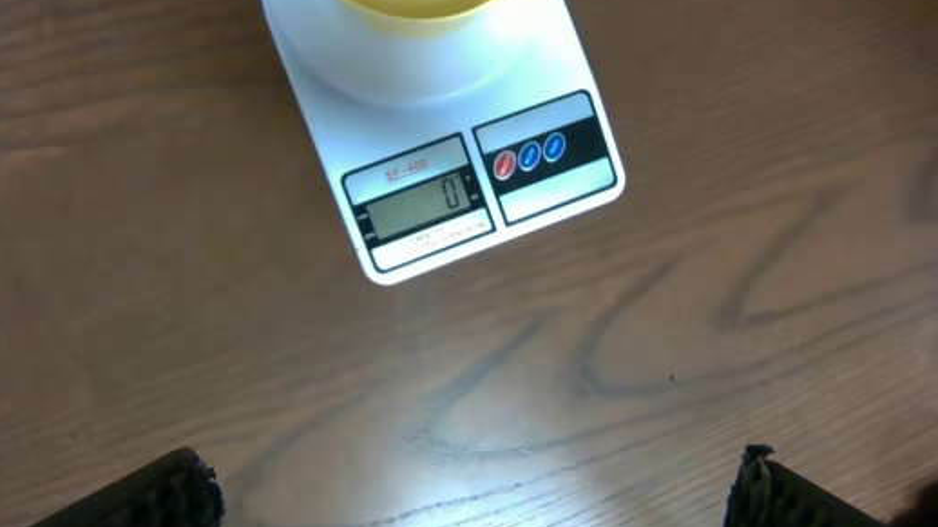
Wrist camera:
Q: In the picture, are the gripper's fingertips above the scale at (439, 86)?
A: No.
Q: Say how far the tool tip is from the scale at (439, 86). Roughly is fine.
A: Roughly 24 cm.
